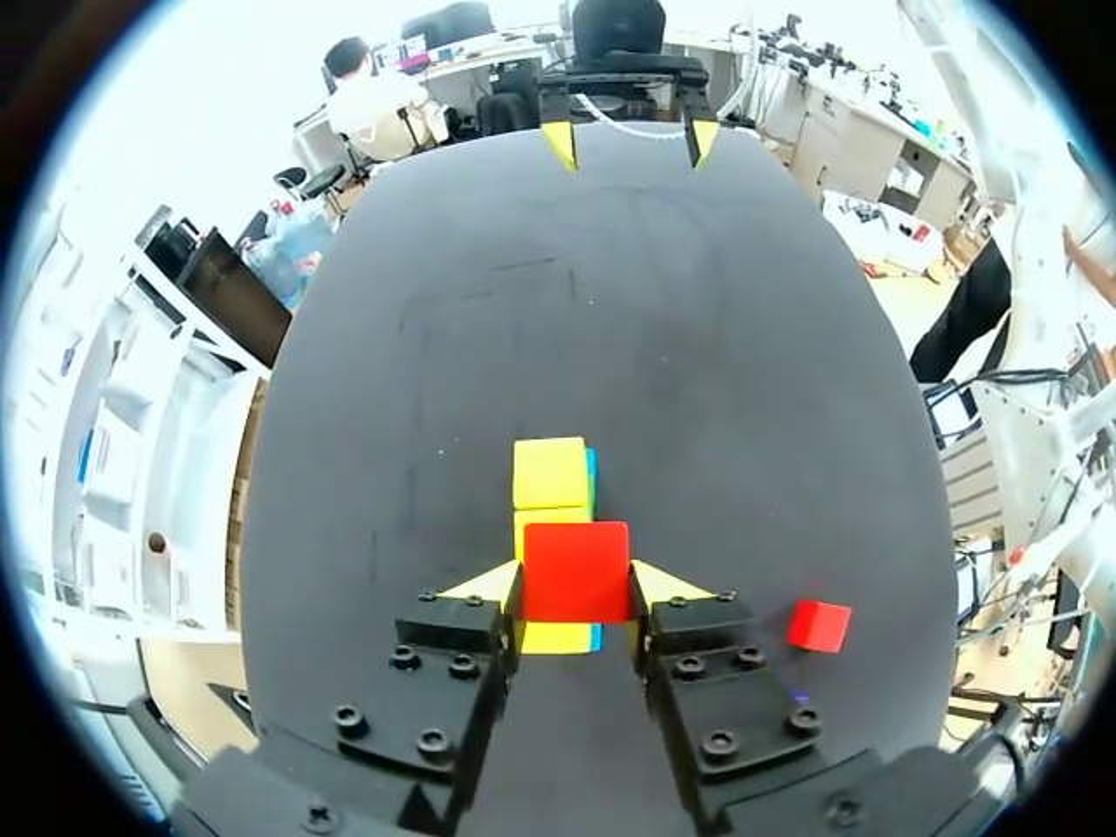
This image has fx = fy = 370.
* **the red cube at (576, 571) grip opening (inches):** 1.2
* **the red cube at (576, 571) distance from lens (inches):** 3.9
